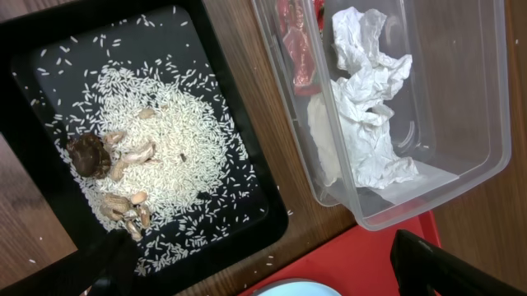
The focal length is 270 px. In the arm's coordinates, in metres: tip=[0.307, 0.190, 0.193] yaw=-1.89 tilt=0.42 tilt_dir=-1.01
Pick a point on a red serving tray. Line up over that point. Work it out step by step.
Red serving tray: at (348, 264)
Spot straight below the gripper: (211, 154)
Gap right in the image: about 0.182 m
Gap up in the image: about -0.161 m
Image right, in the arm's axes = (cos(yaw), sin(yaw)) = (cos(-1.89), sin(-1.89)) = (-0.314, -0.949)
Image up, in the arm's axes = (-sin(yaw), cos(yaw)) = (0.949, -0.314)
Move = gap right * image right + gap up * image up = 0.182 * (-0.314, -0.949) + (-0.161) * (0.949, -0.314) = (-0.210, -0.122) m
New position = tip + move = (0.307, 0.190) + (-0.210, -0.122) = (0.097, 0.068) m
Distance to move = sqrt((-0.210)^2 + (-0.122)^2) = 0.243 m
Lined up to begin with (within 0.02 m)? 0.243 >= 0.02, so no
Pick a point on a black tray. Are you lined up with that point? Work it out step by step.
Black tray: at (44, 28)
Spot straight below the gripper: (211, 154)
Gap right in the image: about -0.142 m
Gap up in the image: about 0.117 m
Image right, in the arm's axes = (cos(yaw), sin(yaw)) = (cos(-1.89), sin(-1.89)) = (-0.314, -0.949)
Image up, in the arm's axes = (-sin(yaw), cos(yaw)) = (0.949, -0.314)
Move = gap right * image right + gap up * image up = -0.142 * (-0.314, -0.949) + 0.117 * (0.949, -0.314) = (0.156, 0.098) m
New position = tip + move = (0.307, 0.190) + (0.156, 0.098) = (0.463, 0.288) m
Distance to move = sqrt(0.156^2 + 0.098^2) = 0.184 m
Lined up (within 0.02 m)? 0.184 >= 0.02, so no
